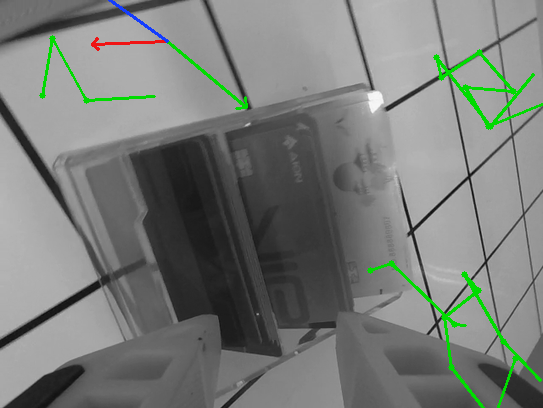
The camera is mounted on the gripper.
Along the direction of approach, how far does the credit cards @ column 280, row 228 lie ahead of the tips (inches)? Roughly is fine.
2 in
